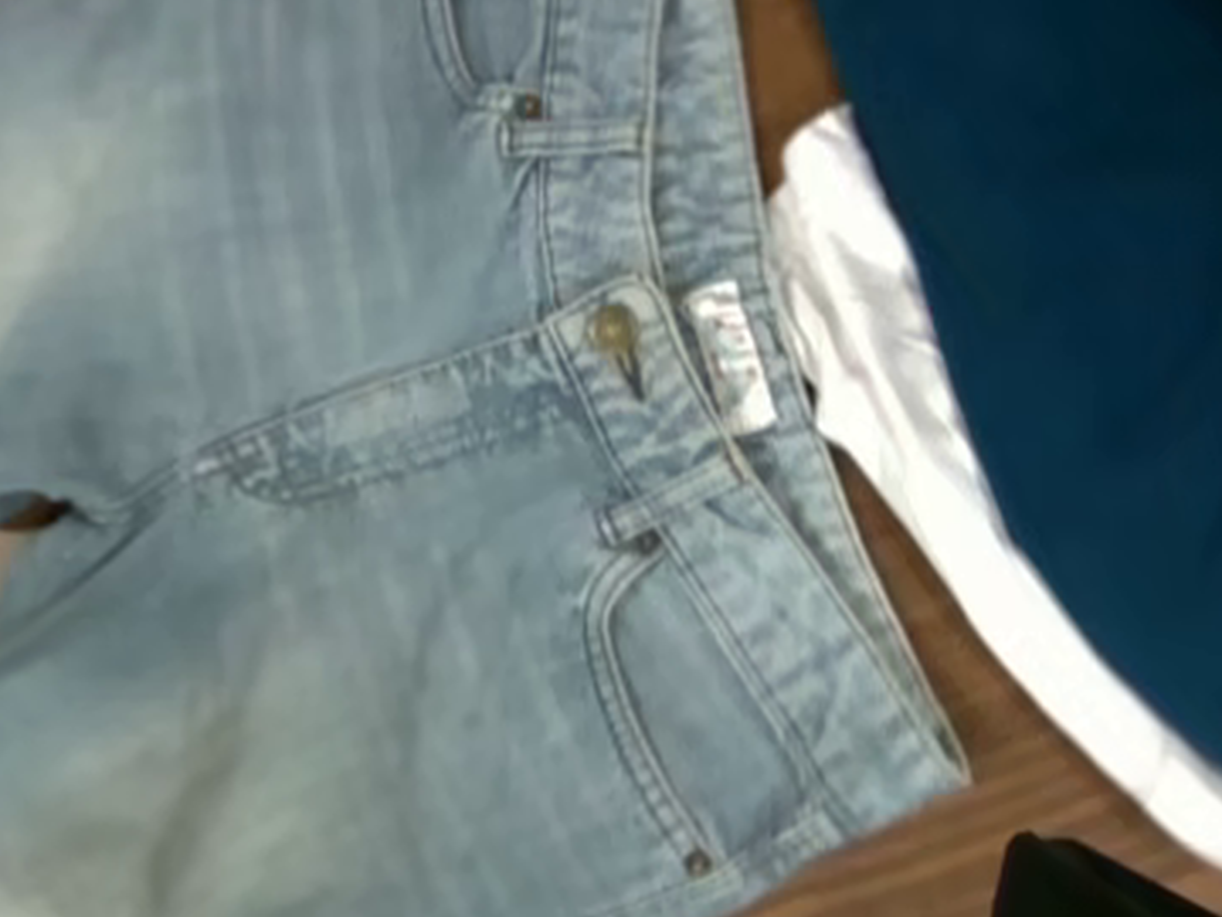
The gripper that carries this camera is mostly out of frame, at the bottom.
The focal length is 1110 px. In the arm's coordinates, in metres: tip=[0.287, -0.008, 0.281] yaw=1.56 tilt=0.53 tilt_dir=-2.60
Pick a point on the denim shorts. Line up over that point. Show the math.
Denim shorts: pixel (239, 246)
Spot straight below the gripper: (744, 598)
Offset right in the image: about -0.201 m
Offset up in the image: about 0.134 m
Image right, in the arm's axes = (cos(yaw), sin(yaw)) = (cos(1.56), sin(1.56)) = (0.011, 1.000)
Image up, in the arm's axes = (-sin(yaw), cos(yaw)) = (-1.000, 0.011)
Move = offset right * image right + offset up * image up = -0.201 * (0.011, 1.000) + 0.134 * (-1.000, 0.011) = (-0.136, -0.200) m
Goal = tip + move = (0.287, -0.008) + (-0.136, -0.200) = (0.151, -0.208) m
Distance to move = sqrt((-0.136)^2 + (-0.200)^2) = 0.242 m
Already lined up (within 0.02 m)? 0.242 >= 0.02, so no
